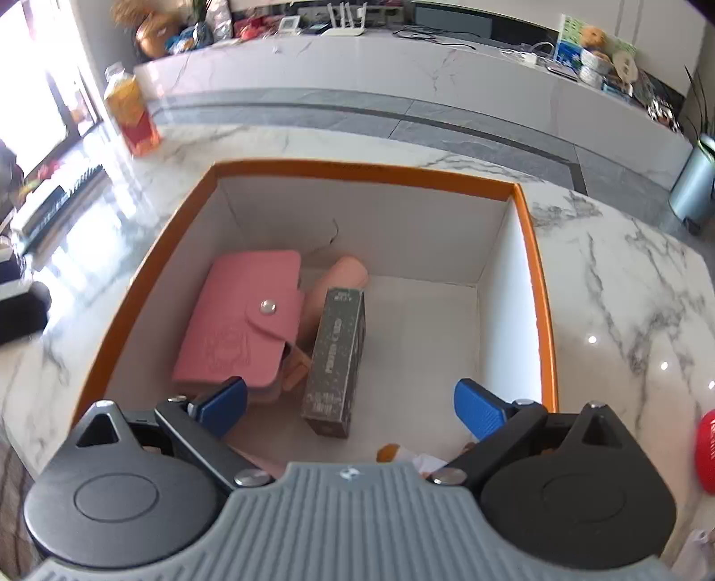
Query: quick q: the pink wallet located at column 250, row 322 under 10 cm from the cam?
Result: No.
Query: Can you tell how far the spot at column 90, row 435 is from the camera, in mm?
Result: ~62 mm.
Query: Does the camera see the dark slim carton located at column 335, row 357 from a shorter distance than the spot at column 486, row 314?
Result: Yes.
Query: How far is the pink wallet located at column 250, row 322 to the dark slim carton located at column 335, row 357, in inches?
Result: ~2.1 in.
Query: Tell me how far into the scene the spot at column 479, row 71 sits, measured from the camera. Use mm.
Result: ~1115 mm.
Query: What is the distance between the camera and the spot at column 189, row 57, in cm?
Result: ~147.2 cm.
